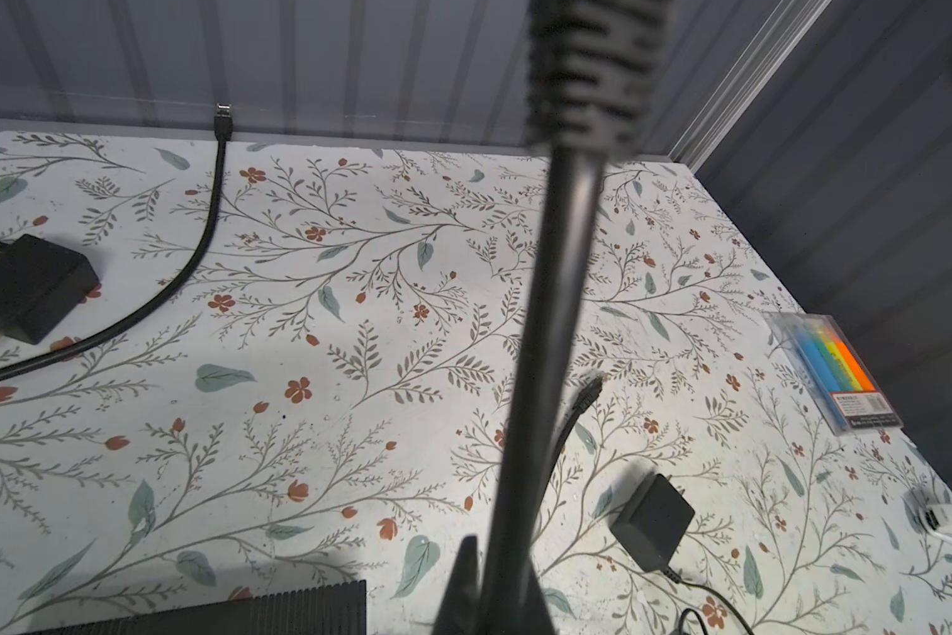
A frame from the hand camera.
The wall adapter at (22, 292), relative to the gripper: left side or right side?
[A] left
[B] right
A
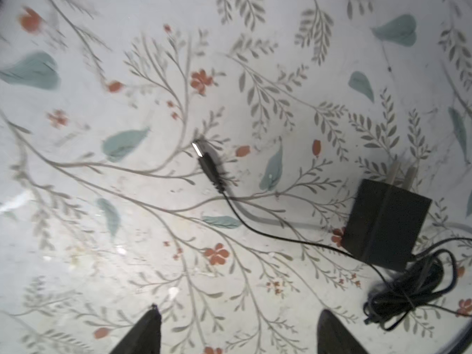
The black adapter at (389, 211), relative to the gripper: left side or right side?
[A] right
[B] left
A
